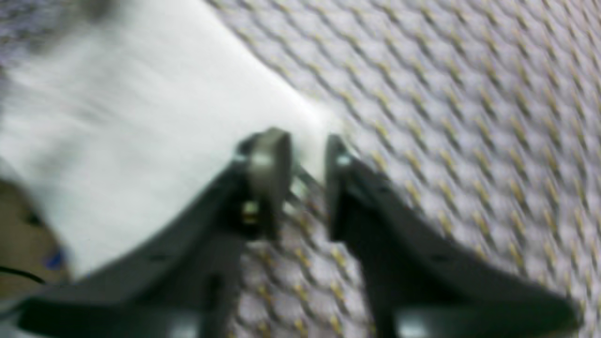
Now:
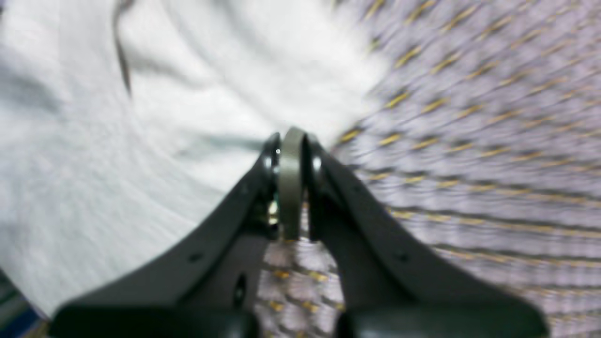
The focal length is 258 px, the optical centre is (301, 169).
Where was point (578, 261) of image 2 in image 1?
out of view
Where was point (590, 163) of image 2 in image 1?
out of view
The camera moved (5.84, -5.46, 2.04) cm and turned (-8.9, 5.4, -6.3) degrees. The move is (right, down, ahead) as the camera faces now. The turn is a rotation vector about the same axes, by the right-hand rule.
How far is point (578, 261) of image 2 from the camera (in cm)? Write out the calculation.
Same point in image 1: out of view, so can't triangulate
Estimated depth ~ 22.3 cm
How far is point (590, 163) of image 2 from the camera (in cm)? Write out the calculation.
Same point in image 1: out of view, so can't triangulate
Estimated depth ~ 20.5 cm
